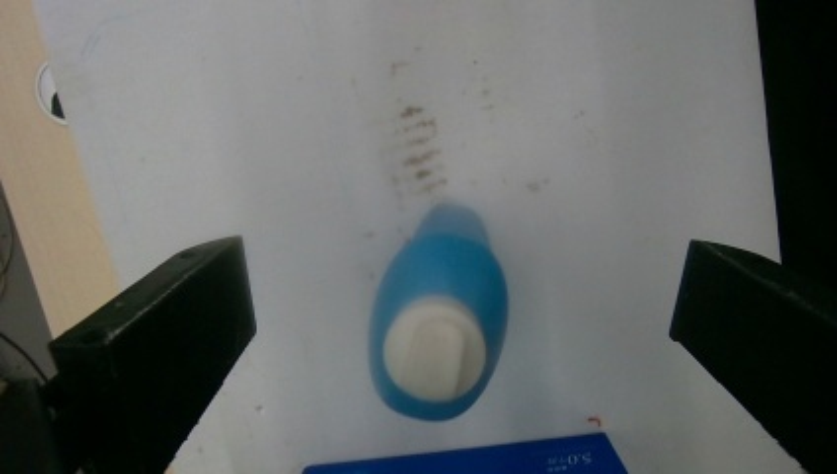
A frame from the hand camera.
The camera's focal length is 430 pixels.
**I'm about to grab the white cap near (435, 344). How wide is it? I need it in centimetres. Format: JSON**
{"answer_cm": 3.2}

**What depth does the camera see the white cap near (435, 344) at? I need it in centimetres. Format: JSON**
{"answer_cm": 13.3}

